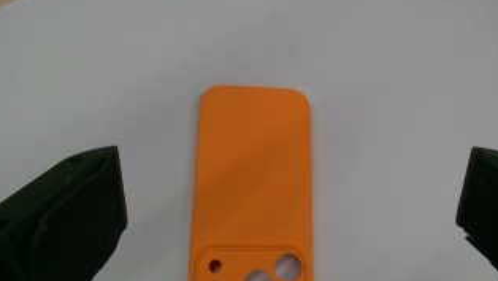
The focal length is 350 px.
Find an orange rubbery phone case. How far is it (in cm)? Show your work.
Location: (251, 262)
Edge pixels: (194, 207), (311, 207)
Size in the image = 311 - 194 = 117 px
Real size ~ 7.4 cm
Depth = focal length * real size / size in the image = 350 * 7.4 / 117 = 22.1 cm
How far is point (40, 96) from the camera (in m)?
0.231
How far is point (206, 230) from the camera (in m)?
0.210
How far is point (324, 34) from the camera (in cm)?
26.5
